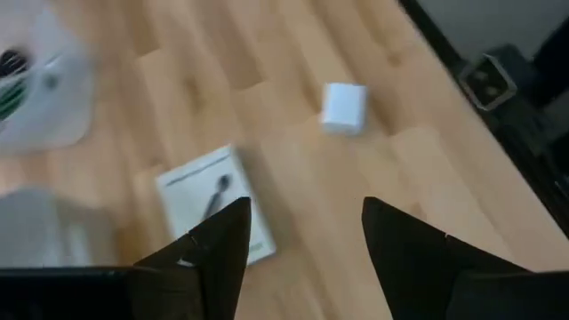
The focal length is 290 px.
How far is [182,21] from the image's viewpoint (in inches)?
14.79

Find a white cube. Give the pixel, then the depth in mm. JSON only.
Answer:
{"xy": [343, 108], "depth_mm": 273}

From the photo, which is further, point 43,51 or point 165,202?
point 43,51

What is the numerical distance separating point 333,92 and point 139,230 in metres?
0.239

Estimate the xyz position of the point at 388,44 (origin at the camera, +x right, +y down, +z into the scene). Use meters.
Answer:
(0.120, -0.139, 0.337)

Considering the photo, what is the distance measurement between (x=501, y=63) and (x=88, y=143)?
1.473ft

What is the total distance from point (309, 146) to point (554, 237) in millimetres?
239

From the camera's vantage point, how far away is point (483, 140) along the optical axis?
291mm

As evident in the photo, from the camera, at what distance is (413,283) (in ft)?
0.235

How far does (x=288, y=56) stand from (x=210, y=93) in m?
0.103

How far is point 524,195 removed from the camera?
27.1cm

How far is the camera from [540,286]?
41 millimetres

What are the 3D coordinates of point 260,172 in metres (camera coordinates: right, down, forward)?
(-0.027, 0.010, 0.301)

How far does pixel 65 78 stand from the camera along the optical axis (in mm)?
336

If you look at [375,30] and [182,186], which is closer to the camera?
[182,186]

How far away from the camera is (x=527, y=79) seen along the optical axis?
0.271 metres

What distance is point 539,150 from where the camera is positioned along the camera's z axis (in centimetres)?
28.2

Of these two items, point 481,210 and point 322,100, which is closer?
point 481,210
